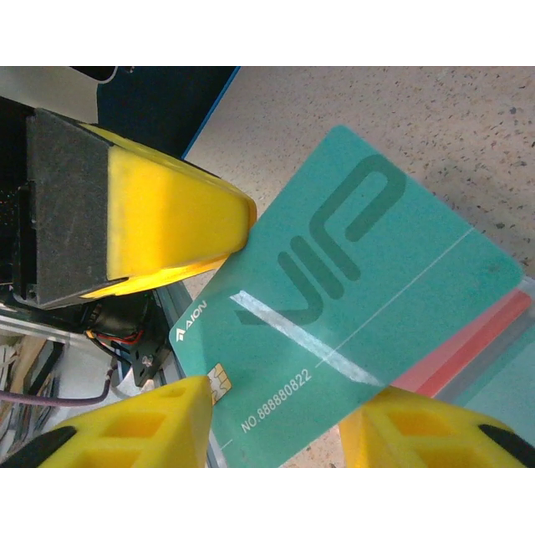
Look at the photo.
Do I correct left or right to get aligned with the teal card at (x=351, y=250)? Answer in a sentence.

With the gripper as reference, the teal card at (x=351, y=250) sits to the right.

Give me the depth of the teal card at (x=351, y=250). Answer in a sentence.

As far as I can tell, the teal card at (x=351, y=250) is 7.6 cm from the camera.

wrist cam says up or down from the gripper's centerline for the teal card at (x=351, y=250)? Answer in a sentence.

To be aimed dead at the teal card at (x=351, y=250), I should move in my camera view up.

